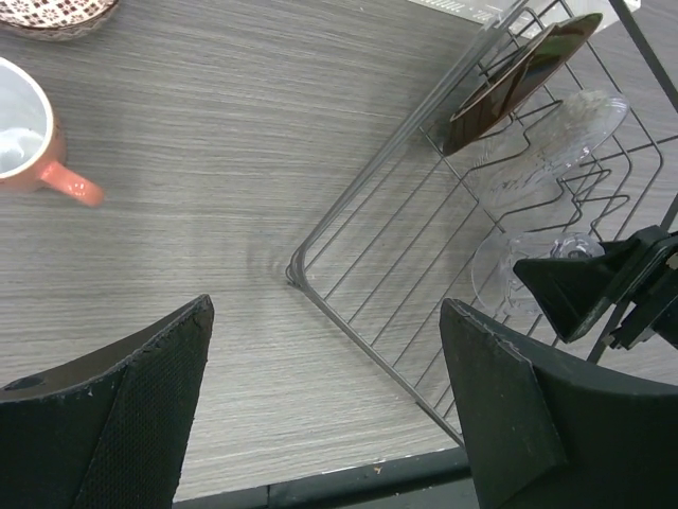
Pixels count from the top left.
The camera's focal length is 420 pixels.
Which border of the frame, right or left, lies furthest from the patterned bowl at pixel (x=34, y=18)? Right.
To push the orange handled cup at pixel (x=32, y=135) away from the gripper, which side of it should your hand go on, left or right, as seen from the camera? Right.
